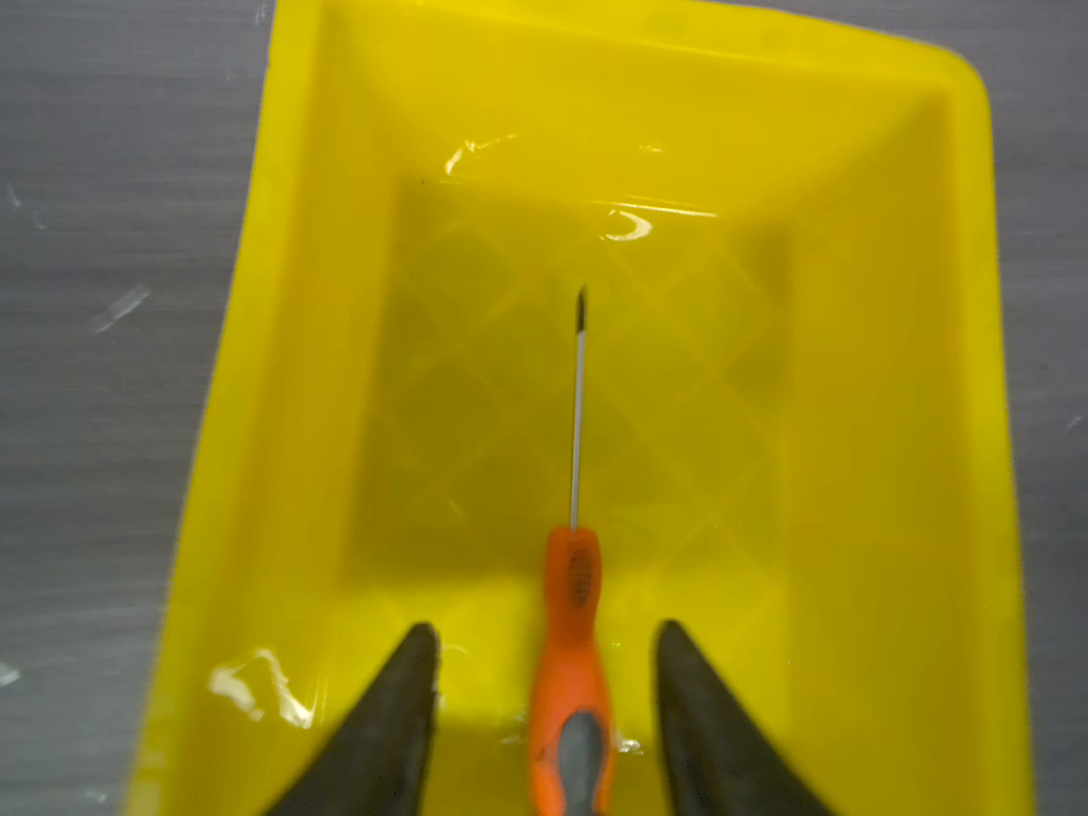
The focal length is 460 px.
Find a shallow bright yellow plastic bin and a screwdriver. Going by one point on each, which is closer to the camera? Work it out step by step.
Shallow bright yellow plastic bin: at (735, 165), depth ≈ 15.3 cm
Screwdriver: at (572, 757), depth ≈ 12.4 cm
Depths: 12.4 < 15.3
Answer: screwdriver
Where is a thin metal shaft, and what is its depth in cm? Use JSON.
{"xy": [581, 330], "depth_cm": 16.9}
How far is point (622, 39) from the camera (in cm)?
11.6
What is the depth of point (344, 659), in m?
0.151
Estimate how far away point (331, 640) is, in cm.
15.0
